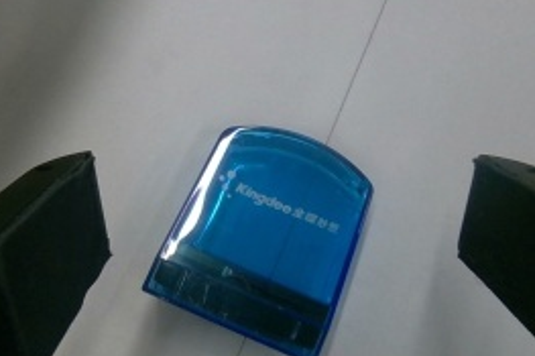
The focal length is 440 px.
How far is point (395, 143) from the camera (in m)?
0.149
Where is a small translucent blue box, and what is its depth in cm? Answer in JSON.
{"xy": [255, 255], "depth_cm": 12.1}
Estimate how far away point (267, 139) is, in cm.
13.0
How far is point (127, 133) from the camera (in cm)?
15.0
